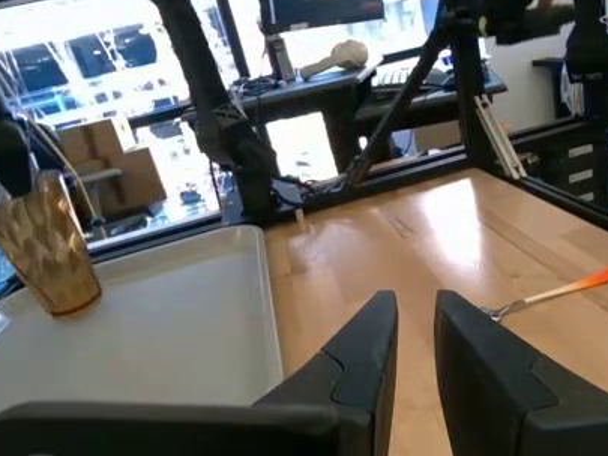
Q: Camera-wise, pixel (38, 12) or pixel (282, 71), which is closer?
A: Pixel (282, 71)
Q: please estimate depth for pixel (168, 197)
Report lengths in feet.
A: Approximately 9.8 feet
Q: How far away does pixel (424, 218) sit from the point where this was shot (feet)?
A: Approximately 2.1 feet
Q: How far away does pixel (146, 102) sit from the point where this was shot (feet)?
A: Approximately 10.7 feet
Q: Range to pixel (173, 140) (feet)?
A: Approximately 10.3 feet
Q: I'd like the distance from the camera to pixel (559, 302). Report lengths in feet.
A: Approximately 1.3 feet
